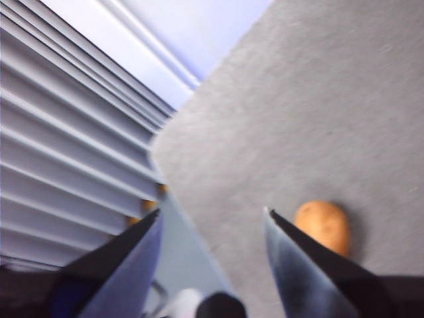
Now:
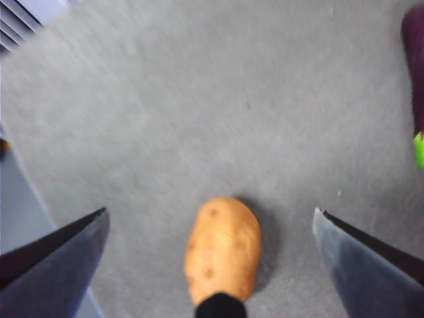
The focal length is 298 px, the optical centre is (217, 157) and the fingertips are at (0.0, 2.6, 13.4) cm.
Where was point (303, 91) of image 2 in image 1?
[374, 113]
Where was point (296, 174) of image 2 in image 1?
[375, 178]
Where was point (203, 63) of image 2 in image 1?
[292, 109]
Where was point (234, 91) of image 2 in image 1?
[317, 124]
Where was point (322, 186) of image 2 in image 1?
[399, 185]
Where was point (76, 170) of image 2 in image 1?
[210, 198]
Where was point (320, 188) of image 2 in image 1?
[397, 187]
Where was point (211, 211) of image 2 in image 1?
[304, 209]
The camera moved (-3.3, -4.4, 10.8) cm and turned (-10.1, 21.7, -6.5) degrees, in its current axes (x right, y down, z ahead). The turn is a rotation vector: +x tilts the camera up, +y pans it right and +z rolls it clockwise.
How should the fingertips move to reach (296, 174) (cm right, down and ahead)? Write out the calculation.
Match in image 1: (375, 178)
Lens distortion: small
Without the rotation = (375, 178) rotated by (10.1, -21.7, 6.5) degrees = (249, 135)
Disparity in x = 249 − 296 = -47 px
Pixels from centre = 249 − 217 = 32 px
Depth = (focal length × move right − pixels from centre × move ahead) / disparity = (298 × (-3.3) − 32 × 10.8) / (-47) = (-983.4 − 345.6) / (-47) = -1329 / (-47) = 28.3 cm
Right of the camera = (x − centre x) × depth / focal length = (296 − 217) × 28.3 / 298 = 7.5 cm
Down from the camera = (y − centre y) × depth / focal length = (174 − 157) × 28.3 / 298 = 1.6 cm
From the fingertips = (right, down, depth) − fingertips = (7.5, 1.6, 28.3) − (0.0, 2.6, 13.4) = (7.5, -1.0, 14.9) cm
Between the fingers? no
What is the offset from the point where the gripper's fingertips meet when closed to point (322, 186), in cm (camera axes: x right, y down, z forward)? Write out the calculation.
Match in image 1: (399, 185)
Lens distortion: small
Without the rotation = (399, 185) rotated by (10.1, -21.7, 6.5) degrees = (267, 143)
Disparity in x = 267 − 322 = -55 px
Pixels from centre = 267 − 217 = 50 px
Depth = (focal length × move right − pixels from centre × move ahead) / disparity = (298 × (-3.3) − 50 × 10.8) / (-55) = (-983.4 − 540) / (-55) = -1523.4 / (-55) = 27.7 cm
Right of the camera = (x − centre x) × depth / focal length = (322 − 217) × 27.7 / 298 = 9.8 cm
Down from the camera = (y − centre y) × depth / focal length = (186 − 157) × 27.7 / 298 = 2.7 cm
From the fingertips = (right, down, depth) − fingertips = (9.8, 2.7, 27.7) − (0.0, 2.6, 13.4) = (9.8, 0.1, 14.3) cm
Between the fingers? no
